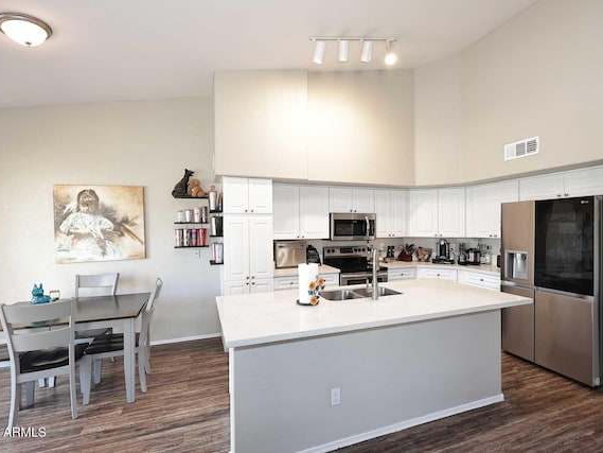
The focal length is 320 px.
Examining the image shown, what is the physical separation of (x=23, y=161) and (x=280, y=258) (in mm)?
3357

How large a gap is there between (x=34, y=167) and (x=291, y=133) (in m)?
3.16

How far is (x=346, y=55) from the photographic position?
3205mm

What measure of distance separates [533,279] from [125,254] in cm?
481

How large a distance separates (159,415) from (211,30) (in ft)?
11.0

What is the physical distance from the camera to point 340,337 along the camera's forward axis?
217 cm

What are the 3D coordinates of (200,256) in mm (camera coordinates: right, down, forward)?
(-1400, 413, 4462)

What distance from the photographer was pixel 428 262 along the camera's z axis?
505 centimetres

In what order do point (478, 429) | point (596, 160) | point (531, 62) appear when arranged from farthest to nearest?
point (531, 62)
point (596, 160)
point (478, 429)

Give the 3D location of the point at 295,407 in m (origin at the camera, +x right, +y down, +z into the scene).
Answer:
(-0.04, 1.17, 2.05)

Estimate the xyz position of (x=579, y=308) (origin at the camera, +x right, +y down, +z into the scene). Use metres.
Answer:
(2.57, 0.76, 2.89)

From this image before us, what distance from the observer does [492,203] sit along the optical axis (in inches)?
169

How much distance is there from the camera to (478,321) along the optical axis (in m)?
2.61

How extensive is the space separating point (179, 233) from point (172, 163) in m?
0.97

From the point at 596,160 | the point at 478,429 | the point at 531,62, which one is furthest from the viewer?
the point at 531,62

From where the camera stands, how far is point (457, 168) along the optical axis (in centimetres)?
448

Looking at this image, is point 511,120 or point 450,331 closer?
point 450,331

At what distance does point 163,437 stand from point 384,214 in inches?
155

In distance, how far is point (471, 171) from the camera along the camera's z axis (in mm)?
4262

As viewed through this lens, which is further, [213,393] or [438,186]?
[438,186]

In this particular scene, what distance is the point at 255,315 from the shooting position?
2185 millimetres

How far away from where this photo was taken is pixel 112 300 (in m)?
3.38
